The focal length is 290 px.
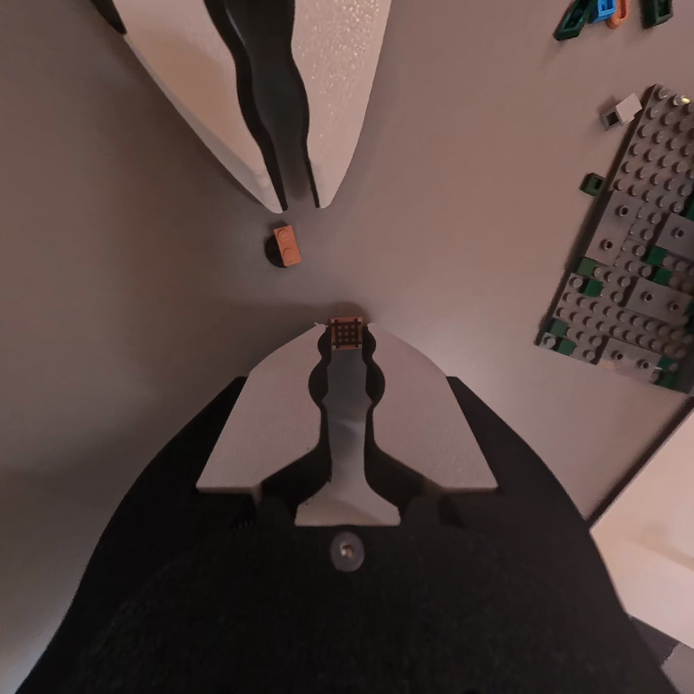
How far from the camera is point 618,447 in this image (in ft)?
0.568

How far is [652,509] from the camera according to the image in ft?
0.586

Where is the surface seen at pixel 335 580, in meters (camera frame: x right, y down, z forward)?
(-0.002, 0.037, 0.046)

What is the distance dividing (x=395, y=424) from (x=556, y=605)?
1.69 inches

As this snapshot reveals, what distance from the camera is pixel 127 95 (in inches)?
4.91

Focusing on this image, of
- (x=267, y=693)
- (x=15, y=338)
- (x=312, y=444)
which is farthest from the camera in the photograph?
(x=15, y=338)

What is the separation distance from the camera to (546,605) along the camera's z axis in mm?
44

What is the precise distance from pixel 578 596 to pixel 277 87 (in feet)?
0.614

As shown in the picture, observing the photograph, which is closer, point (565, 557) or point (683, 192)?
point (565, 557)

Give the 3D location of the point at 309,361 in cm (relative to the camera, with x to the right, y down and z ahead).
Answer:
(-1.3, 0.5, 10.2)

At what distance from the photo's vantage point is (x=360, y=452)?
0.165 m

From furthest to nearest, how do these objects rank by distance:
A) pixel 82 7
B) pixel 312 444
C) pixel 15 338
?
pixel 15 338 → pixel 82 7 → pixel 312 444

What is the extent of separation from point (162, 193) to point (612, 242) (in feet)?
0.703

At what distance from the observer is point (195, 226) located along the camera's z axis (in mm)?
137

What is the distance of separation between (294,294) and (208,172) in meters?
0.066

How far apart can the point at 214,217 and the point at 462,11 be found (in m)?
0.140

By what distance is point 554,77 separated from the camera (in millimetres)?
133

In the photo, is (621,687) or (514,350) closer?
(621,687)

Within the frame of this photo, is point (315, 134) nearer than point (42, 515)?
Yes

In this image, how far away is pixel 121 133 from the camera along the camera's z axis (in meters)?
0.127

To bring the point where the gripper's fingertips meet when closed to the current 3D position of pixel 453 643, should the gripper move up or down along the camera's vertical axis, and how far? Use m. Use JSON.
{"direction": "down", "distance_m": 0.049}

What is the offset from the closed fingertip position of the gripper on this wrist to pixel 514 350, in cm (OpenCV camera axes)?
(9.1, 1.1, 1.4)

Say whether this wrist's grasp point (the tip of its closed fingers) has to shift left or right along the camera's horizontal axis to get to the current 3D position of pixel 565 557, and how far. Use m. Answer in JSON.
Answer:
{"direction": "right", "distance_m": 0.039}

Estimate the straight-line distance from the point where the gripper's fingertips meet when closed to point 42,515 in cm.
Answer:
19.6

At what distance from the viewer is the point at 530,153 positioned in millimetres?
139

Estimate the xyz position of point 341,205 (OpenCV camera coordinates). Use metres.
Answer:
(-0.003, -0.068, 0.139)

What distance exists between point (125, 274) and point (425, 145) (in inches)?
6.07
